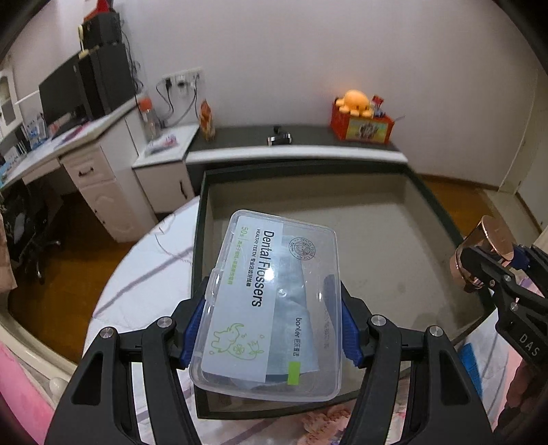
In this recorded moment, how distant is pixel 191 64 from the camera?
0.838 m

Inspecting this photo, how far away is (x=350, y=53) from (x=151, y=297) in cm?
134.3

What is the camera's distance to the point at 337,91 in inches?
39.91

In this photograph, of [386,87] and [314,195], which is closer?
[314,195]

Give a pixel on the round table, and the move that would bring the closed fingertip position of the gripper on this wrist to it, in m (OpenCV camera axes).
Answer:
[144, 274], offset (-0.142, 0.021, 0.077)

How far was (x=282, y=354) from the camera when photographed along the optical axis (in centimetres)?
7.0

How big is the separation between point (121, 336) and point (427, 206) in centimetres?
31.9

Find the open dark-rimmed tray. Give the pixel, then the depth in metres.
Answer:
(424,205), 0.225 metres

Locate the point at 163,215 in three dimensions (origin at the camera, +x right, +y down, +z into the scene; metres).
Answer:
(-0.646, -0.060, 1.183)

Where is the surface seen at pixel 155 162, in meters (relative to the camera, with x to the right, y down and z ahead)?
(-0.552, -0.307, 0.889)

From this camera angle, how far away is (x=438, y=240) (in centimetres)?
20.2

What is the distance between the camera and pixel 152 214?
1134mm

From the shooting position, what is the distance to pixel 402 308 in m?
0.175

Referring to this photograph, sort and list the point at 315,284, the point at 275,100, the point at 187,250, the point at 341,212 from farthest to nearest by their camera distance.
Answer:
1. the point at 275,100
2. the point at 341,212
3. the point at 187,250
4. the point at 315,284

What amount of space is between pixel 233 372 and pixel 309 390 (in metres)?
0.031

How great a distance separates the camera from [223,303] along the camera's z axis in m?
0.080

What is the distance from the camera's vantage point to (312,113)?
112.4cm

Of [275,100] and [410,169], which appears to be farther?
[275,100]

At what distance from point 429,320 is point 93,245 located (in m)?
1.671

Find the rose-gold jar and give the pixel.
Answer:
[495, 236]
